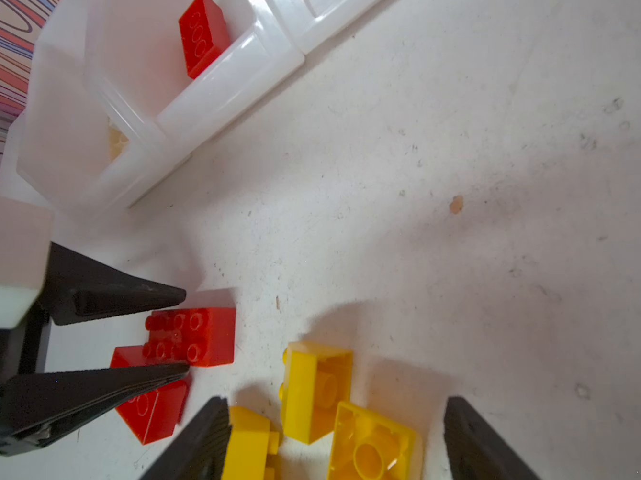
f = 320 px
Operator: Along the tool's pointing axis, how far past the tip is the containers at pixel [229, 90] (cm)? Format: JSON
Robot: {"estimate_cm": 14.7}
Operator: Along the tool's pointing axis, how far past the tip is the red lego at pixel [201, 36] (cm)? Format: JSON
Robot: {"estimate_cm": 21.8}
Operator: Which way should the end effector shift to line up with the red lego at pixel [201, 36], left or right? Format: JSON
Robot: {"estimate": "left"}
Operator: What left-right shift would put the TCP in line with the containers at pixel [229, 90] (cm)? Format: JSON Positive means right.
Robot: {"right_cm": -5.9}
